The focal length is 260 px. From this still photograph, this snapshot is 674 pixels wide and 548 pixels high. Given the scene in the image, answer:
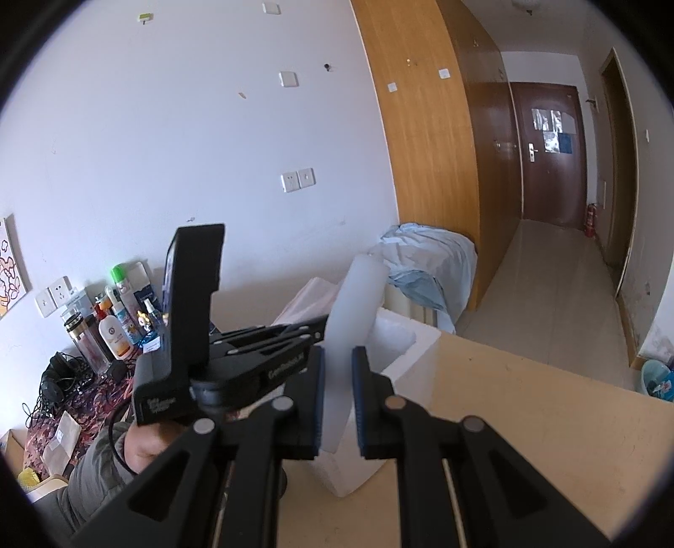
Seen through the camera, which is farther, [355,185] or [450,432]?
[355,185]

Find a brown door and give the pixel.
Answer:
(548, 148)

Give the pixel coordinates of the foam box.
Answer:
[400, 350]

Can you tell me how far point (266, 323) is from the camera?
1186 millimetres

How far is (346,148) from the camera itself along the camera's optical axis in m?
1.27

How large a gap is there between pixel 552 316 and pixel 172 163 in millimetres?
2297

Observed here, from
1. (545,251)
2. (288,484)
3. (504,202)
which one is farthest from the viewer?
(545,251)

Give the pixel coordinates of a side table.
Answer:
(83, 415)

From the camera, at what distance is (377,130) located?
4.586 ft

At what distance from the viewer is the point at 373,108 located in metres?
1.34

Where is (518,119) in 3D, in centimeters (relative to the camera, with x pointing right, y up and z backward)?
(244.8, 226.3, -227.5)

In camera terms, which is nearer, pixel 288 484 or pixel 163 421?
pixel 163 421

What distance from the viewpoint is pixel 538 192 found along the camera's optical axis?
260.6cm

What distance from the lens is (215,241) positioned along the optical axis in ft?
0.41

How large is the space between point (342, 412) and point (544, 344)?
1.67m

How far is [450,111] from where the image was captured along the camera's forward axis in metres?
1.09

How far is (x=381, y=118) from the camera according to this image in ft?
4.61

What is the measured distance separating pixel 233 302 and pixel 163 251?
1.236 ft

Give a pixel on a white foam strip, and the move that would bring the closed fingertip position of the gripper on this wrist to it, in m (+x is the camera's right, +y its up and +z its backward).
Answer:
(358, 304), offset (0.010, 0.027, -0.011)

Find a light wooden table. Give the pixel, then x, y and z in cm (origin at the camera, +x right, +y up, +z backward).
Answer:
(527,422), at (27.5, -19.6, -26.0)

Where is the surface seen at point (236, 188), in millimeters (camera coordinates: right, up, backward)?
(-409, 400, -937)

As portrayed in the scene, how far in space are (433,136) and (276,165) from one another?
0.93 meters
